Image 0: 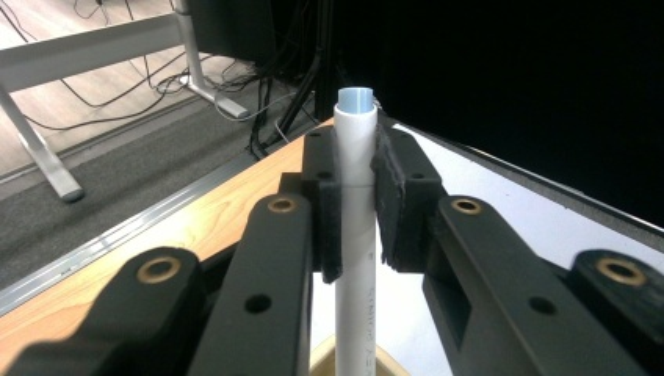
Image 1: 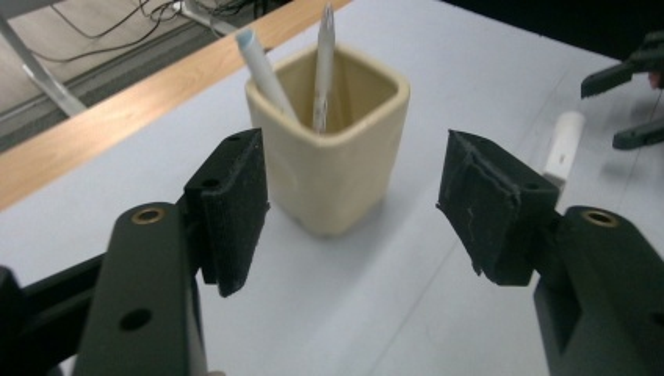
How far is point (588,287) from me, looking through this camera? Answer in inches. 2.4
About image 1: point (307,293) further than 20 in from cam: No
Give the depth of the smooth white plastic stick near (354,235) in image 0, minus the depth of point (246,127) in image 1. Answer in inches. -9.0
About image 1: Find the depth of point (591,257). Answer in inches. 2.5
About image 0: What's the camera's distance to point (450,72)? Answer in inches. 46.2
